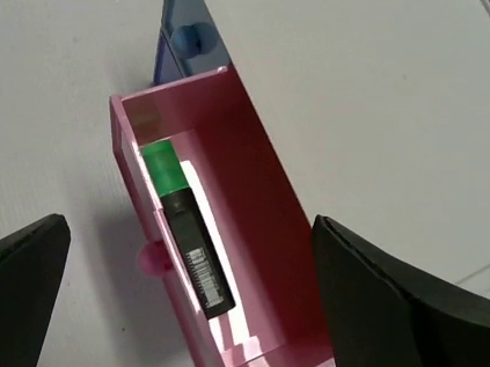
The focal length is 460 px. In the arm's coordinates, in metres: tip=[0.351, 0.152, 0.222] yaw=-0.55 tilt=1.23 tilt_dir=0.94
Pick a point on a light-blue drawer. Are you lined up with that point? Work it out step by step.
Light-blue drawer: at (180, 36)
Where the gripper would land if lowered straight down: (168, 251)
Offset right in the picture ≈ 0.006 m
Offset up in the picture ≈ 0.130 m
Picture right, in the arm's axes = (cos(yaw), sin(yaw)) = (cos(-0.55), sin(-0.55)) = (0.853, -0.523)
Picture up, in the arm's axes = (-sin(yaw), cos(yaw)) = (0.523, 0.853)
Move = offset right × picture right + offset up × picture up = 0.006 × (0.853, -0.523) + 0.130 × (0.523, 0.853) = (0.073, 0.108) m
New position = tip + move = (0.351, 0.152) + (0.073, 0.108) = (0.424, 0.260) m
Distance to move = √(0.073² + 0.108²) = 0.130 m
Lined up (within 0.02 m)? 0.130 ≥ 0.02, so no
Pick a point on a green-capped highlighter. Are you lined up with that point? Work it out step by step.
Green-capped highlighter: at (188, 228)
Where the gripper would land if lowered straight down: (168, 251)
Offset right in the picture ≈ 0.018 m
Offset up in the picture ≈ 0.023 m
Picture right, in the arm's axes = (cos(yaw), sin(yaw)) = (cos(-0.55), sin(-0.55)) = (0.853, -0.523)
Picture up, in the arm's axes = (-sin(yaw), cos(yaw)) = (0.523, 0.853)
Move = offset right × picture right + offset up × picture up = 0.018 × (0.853, -0.523) + 0.023 × (0.523, 0.853) = (0.027, 0.010) m
New position = tip + move = (0.351, 0.152) + (0.027, 0.010) = (0.378, 0.162) m
Distance to move = √(0.027² + 0.010²) = 0.029 m
Lined up (within 0.02 m)? 0.029 ≥ 0.02, so no
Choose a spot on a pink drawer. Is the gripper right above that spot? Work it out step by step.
Pink drawer: at (272, 276)
Where the gripper would land if lowered straight down: (168, 251)
Offset right in the picture ≈ 0.071 m
Offset up in the picture ≈ -0.001 m
Picture right, in the arm's axes = (cos(yaw), sin(yaw)) = (cos(-0.55), sin(-0.55)) = (0.853, -0.523)
Picture up, in the arm's axes = (-sin(yaw), cos(yaw)) = (0.523, 0.853)
Move = offset right × picture right + offset up × picture up = 0.071 × (0.853, -0.523) + (-0.001) × (0.523, 0.853) = (0.060, -0.038) m
New position = tip + move = (0.351, 0.152) + (0.060, -0.038) = (0.411, 0.114) m
Distance to move = √(0.060² + (-0.038)²) = 0.071 m
Lined up (within 0.02 m)? 0.071 ≥ 0.02, so no
